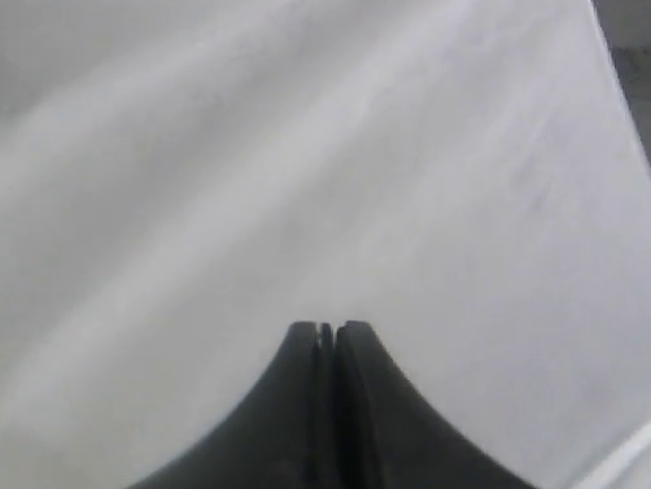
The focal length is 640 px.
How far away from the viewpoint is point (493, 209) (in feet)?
2.800

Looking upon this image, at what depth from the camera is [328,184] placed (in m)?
0.749

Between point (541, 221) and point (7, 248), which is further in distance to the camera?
point (541, 221)

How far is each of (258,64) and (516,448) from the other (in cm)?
68.4

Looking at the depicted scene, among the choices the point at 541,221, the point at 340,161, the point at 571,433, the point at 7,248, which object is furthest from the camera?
the point at 571,433

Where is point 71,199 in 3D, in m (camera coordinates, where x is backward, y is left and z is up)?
(-0.646, 0.253, 0.046)

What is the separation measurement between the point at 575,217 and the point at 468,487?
0.916m

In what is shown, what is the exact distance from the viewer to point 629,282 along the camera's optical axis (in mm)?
982

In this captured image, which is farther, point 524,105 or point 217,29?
point 524,105

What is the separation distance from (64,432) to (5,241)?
0.220m

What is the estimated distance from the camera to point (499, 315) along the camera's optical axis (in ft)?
2.974

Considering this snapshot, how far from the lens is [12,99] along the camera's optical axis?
0.603m

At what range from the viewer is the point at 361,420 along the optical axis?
8.2 centimetres

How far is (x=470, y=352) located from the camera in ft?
2.962

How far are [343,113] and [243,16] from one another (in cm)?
15.3

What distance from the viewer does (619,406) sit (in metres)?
1.032

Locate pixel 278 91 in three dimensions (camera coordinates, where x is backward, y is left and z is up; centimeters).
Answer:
(-69.4, 5.2, 16.7)

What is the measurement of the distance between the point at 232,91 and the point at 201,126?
50 millimetres

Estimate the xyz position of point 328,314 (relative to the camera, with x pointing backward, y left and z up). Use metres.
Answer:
(-0.799, -0.004, -0.087)

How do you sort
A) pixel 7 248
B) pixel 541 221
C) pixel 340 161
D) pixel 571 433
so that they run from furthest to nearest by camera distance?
1. pixel 571 433
2. pixel 541 221
3. pixel 340 161
4. pixel 7 248

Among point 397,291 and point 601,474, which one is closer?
point 397,291

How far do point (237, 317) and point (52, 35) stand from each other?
0.352 m

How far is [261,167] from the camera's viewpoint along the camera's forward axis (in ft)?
2.335
